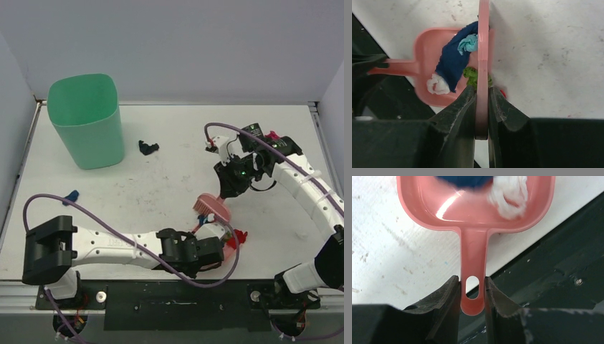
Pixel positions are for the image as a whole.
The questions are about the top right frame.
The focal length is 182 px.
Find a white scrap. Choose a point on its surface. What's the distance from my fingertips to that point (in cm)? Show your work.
Where the fingertips would meet: pixel (481, 89), depth ≈ 14.9 cm
White scrap: pixel (437, 85), depth ≈ 31.8 cm
Ahead = object depth - fingertip depth = 31.8 - 14.9 = 16.9 cm
Right of the fingertips ≈ -8.1 cm
Down from the fingertips ≈ 1.3 cm
Straight-line distance = √(ahead² + right² + down²) = √(16.9² + (-8.1)² + 1.3²) = 18.8 cm
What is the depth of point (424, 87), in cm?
32.2
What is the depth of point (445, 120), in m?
0.075
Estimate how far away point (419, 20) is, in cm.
30.9
